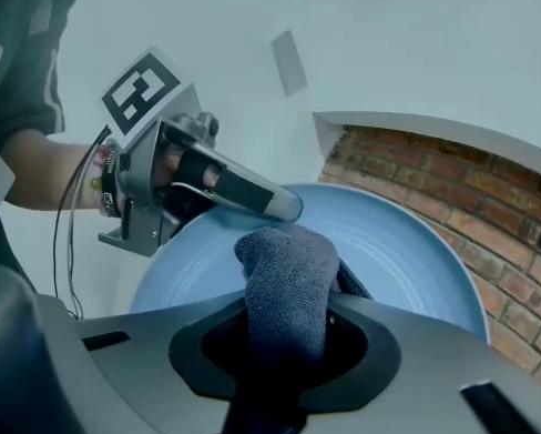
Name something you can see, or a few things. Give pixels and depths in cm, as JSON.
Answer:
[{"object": "cloth", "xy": [285, 281], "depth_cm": 7.8}]

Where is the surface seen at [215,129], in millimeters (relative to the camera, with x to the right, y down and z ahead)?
(-57, -89, 155)

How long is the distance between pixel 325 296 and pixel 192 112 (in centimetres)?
16.3

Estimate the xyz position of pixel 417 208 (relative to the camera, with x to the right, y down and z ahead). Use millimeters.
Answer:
(382, -19, 350)

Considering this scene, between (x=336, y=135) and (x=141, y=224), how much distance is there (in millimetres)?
695

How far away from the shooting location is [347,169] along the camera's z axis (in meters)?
0.554

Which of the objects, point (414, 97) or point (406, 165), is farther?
point (406, 165)

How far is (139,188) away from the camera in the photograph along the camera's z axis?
9.6 cm

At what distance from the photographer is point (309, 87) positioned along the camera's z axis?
505mm

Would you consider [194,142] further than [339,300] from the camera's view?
Yes

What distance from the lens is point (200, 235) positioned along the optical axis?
142 millimetres

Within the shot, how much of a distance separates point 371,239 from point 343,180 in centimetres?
50.0

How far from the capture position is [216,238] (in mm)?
148

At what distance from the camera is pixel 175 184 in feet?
0.386

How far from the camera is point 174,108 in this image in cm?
9.3

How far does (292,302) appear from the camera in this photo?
0.075 meters

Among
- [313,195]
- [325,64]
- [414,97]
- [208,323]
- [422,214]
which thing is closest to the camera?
[208,323]
